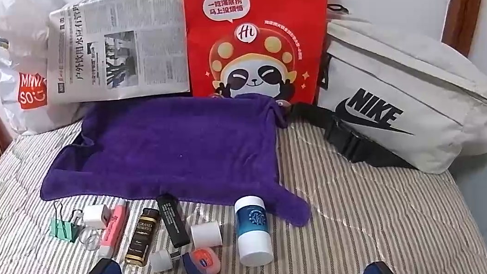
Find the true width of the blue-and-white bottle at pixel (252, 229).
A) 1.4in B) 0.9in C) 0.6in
A)
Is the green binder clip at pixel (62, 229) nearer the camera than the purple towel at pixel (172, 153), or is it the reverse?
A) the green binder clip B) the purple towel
A)
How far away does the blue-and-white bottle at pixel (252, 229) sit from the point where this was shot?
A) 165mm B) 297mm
B)
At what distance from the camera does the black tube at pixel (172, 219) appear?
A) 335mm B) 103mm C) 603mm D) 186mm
A)
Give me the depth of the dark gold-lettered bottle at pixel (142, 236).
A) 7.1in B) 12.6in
B)
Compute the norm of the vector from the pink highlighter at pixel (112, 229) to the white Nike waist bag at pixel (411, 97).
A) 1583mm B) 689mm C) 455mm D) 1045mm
C)
